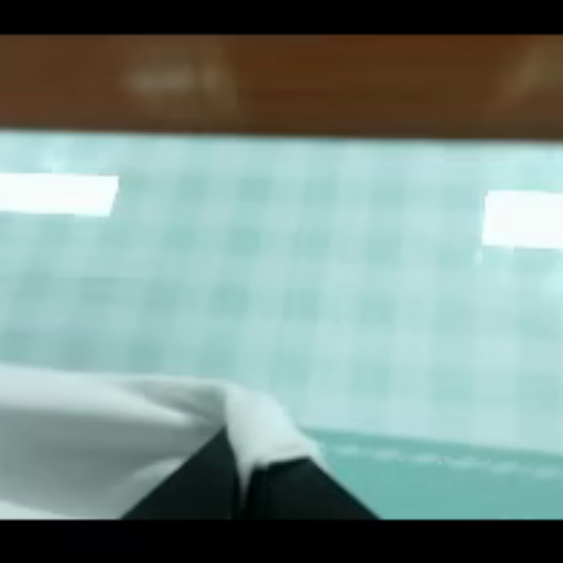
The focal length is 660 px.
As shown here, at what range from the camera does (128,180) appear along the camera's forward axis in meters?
0.805

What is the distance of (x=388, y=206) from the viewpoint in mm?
749

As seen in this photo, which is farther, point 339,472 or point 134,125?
point 134,125

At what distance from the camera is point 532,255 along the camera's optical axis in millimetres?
700

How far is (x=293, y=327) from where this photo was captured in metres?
0.690

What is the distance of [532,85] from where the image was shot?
801mm

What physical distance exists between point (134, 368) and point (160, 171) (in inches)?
10.06

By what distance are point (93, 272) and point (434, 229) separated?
1.257 feet

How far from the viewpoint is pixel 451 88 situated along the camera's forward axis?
813mm

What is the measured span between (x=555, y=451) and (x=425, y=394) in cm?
12.1

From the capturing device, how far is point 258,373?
26.38 inches

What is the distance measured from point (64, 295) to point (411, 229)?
1.290 ft

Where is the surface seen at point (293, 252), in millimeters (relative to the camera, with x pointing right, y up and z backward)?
(12, 32, -732)

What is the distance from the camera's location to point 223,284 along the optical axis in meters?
0.721

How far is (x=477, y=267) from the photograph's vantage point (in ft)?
2.299

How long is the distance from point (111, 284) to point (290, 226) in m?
0.212

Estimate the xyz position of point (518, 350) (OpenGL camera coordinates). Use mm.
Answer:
(228, -67, -652)

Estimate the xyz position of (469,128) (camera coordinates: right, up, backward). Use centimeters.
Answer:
(21.4, 17.5, -78.3)

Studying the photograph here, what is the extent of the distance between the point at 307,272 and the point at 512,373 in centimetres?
22.8
